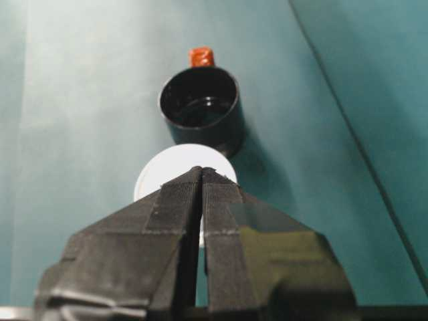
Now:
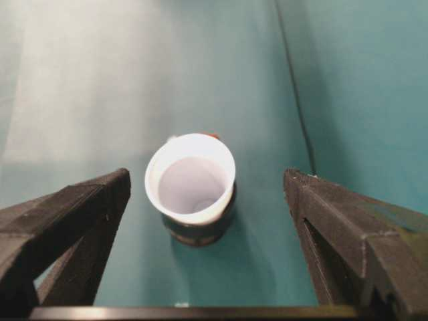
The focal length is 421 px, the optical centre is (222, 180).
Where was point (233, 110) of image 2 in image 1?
[234, 37]
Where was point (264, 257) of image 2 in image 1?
[287, 159]
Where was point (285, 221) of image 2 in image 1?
[303, 123]
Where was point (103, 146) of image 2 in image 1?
[112, 95]
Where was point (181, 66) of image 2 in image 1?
[176, 12]
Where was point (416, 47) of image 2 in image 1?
out of view
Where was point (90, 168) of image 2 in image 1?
[102, 117]
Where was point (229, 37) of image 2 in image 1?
out of view
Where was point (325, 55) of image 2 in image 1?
out of view
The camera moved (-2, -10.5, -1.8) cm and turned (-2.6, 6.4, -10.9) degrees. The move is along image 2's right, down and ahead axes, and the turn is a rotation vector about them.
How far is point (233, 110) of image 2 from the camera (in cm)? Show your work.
Match in image 1: (234, 37)
Lens distortion: small
With the camera's turn undone = (234, 37) rotated by (2.6, -6.4, 10.9) degrees = (216, 16)
Shift in y = 16 − 110 = -94 px
Pixels from centre = 16 − 180 = -164 px
Depth = (focal length × move down − pixels from centre × move ahead) ÷ shift = (421 × (-10.5) − (-164) × (-1.8)) ÷ (-94) = (-4420.5 − 295.2) ÷ (-94) = -4715.7 ÷ (-94) = 50.2 cm
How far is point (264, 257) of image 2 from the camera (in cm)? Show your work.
Match in image 1: (287, 159)
Lens distortion: small
With the camera's turn undone = (287, 159) rotated by (2.6, -6.4, 10.9) degrees = (244, 148)
Shift in y = 148 − 257 = -109 px
Pixels from centre = 148 − 180 = -32 px
Depth = (focal length × move down − pixels from centre × move ahead) ÷ shift = (421 × (-10.5) − (-32) × (-1.8)) ÷ (-109) = (-4420.5 − 57.6) ÷ (-109) = -4478.1 ÷ (-109) = 41.1 cm
